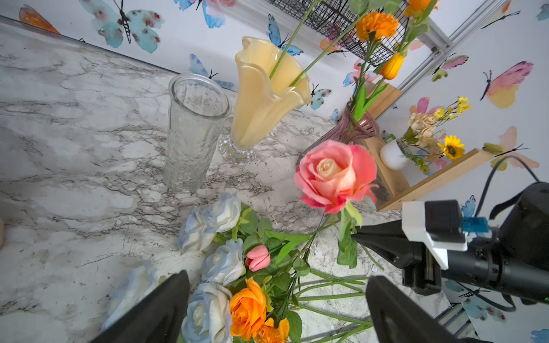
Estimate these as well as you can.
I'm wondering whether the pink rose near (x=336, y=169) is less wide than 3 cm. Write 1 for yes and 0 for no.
0
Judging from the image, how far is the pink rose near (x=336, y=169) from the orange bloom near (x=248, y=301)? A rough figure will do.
Roughly 21 cm.
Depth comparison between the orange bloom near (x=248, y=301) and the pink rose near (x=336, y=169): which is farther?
I think the orange bloom.
